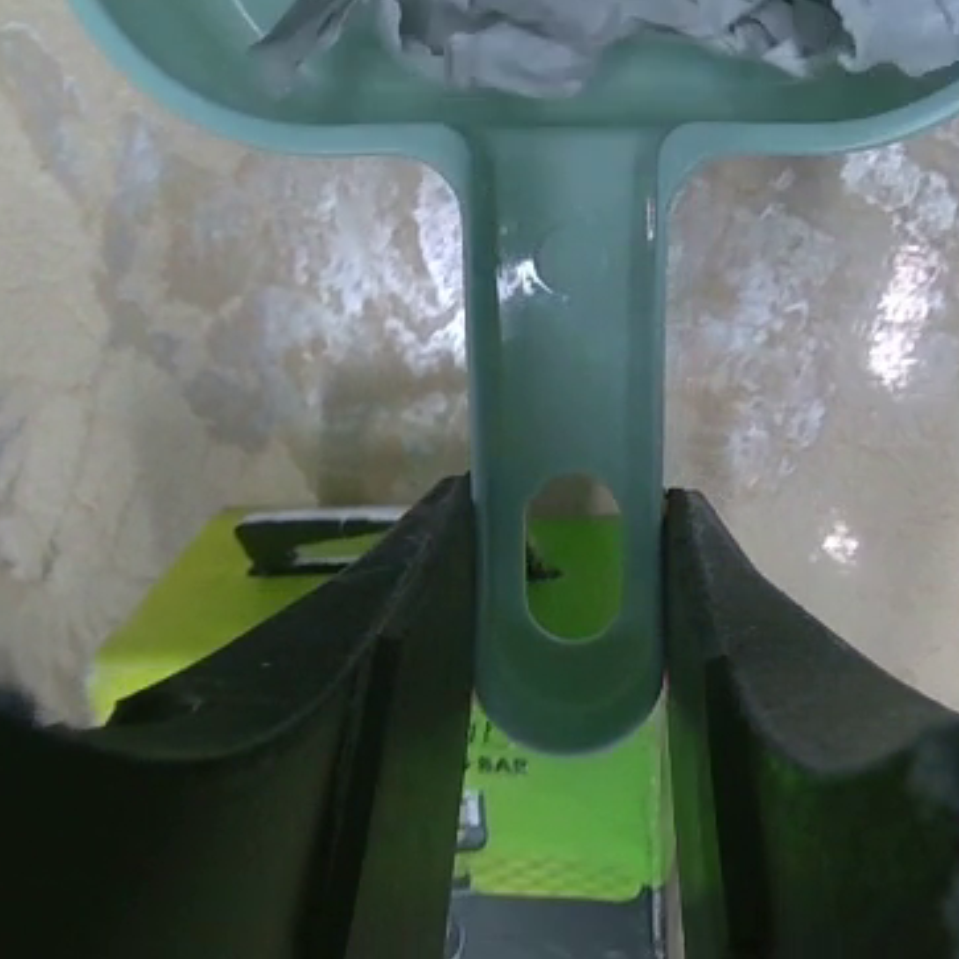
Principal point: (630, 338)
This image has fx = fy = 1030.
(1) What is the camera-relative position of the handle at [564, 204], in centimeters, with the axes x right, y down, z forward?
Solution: -0.9, -1.8, 13.8
